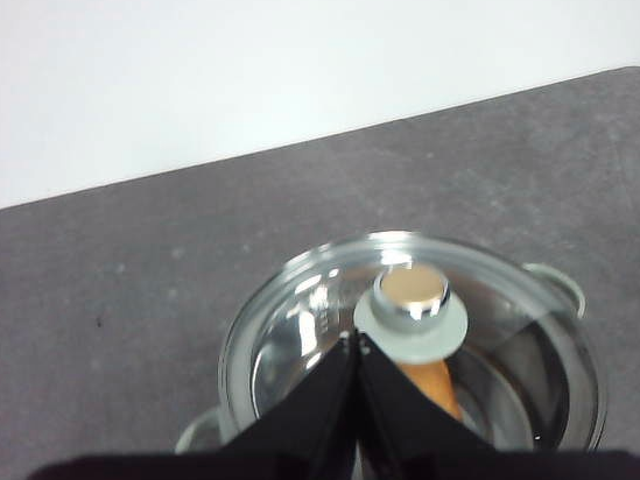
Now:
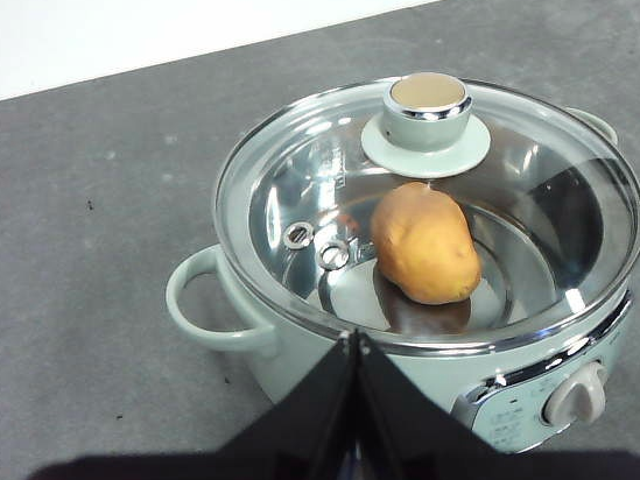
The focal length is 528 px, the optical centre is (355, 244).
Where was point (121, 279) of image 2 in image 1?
[125, 403]
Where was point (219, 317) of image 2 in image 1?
hidden
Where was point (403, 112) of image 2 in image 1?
[392, 308]
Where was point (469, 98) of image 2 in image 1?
[448, 292]
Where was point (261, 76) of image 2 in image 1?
[264, 187]
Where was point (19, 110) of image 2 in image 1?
[34, 216]
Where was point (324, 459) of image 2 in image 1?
on the gripper
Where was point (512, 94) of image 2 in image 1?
[491, 255]
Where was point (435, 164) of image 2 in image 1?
[420, 349]
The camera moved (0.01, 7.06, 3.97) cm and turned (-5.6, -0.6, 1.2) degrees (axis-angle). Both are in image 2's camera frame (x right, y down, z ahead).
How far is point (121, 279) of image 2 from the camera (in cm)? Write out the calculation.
Match in image 1: (125, 403)
Lens distortion: small
With the camera's turn undone = (125, 403) rotated by (5.6, 0.6, -1.2) degrees = (140, 352)
Disparity in y = 352 - 279 = 73 px
Pixels from centre = 352 - 244 = 108 px
Depth = (focal length · move down - pixels from centre · move ahead) / disparity = (528 · 7.06 - 108 · 3.97) / 73 = (3727.68 - 428.76) / 73 = 3298.92 / 73 = 45.2 cm
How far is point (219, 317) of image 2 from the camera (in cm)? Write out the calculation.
Match in image 1: hidden, so can't triangulate
Depth by eye ≈ 42.1 cm
